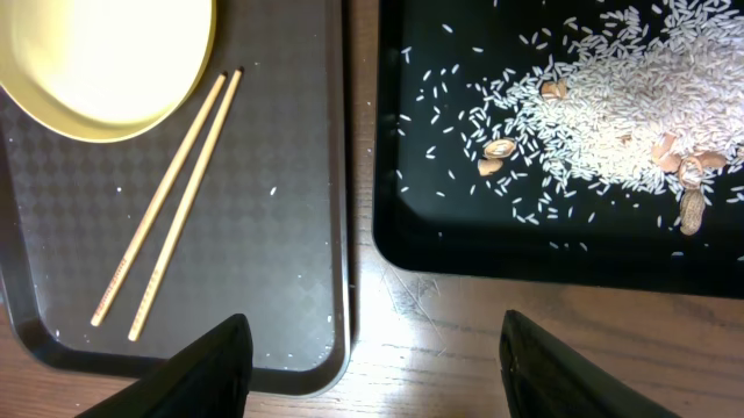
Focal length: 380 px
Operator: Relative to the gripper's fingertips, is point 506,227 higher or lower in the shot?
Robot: higher
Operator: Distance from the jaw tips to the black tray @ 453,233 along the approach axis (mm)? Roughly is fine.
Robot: 156
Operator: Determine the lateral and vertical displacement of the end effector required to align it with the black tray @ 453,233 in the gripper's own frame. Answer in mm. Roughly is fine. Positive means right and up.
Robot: (57, -53)
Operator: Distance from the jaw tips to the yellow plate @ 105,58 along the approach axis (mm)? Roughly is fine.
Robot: 220
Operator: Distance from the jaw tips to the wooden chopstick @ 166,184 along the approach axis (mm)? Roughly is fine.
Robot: 195
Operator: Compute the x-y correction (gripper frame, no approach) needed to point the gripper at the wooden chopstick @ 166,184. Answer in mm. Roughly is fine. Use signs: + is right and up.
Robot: (-155, -32)
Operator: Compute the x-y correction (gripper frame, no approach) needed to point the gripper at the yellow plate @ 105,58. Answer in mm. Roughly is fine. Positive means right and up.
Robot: (-194, 57)
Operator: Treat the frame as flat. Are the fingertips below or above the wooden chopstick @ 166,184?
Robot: below
